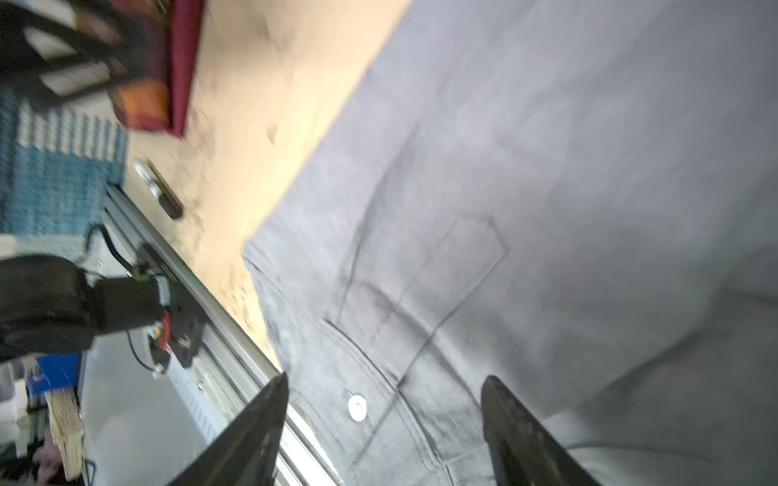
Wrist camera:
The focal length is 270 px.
[request] How far forward, along the gripper's axis, is the grey cloth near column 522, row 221 from the tips of the jaws? Answer in cm.
[reply] 6.1 centimetres
[request] Does the grey cloth lie left or right of the jaws?
[reply] Right
[request] Tell me the up/down offset of the grey cloth relative to the end effector's line of sight in the wrist image. Answer in cm.
[reply] 3.5 centimetres up
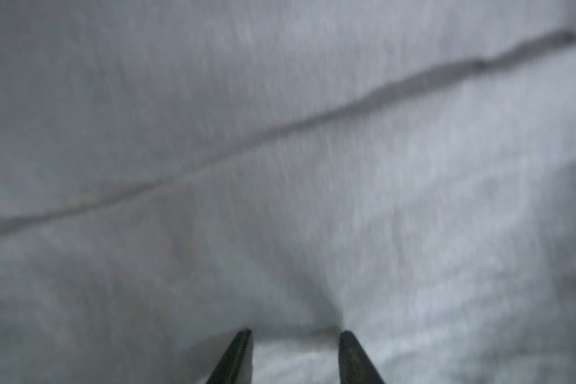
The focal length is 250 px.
[request] How far forward, along the gripper's axis, is the grey fabric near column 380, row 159 from the tips of the jaws? Answer in cm.
[reply] 1.6 centimetres
[request] Does the grey fabric lie left or right of the jaws?
[reply] Right
[request] Tell me the up/down offset of the grey fabric relative to the end effector's line of sight in the wrist image. Answer in cm.
[reply] 6.3 centimetres up
